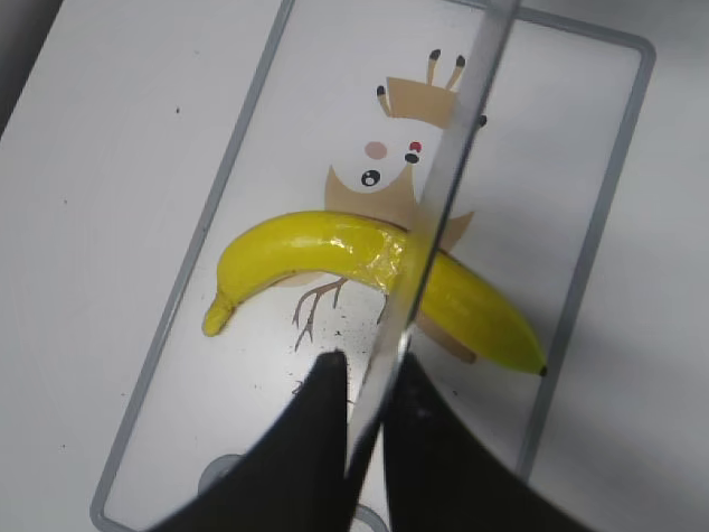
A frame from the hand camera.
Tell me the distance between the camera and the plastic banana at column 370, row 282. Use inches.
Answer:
11.5 in
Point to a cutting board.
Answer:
column 602, row 208
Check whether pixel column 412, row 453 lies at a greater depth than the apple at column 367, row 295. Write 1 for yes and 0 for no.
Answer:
Apple not found
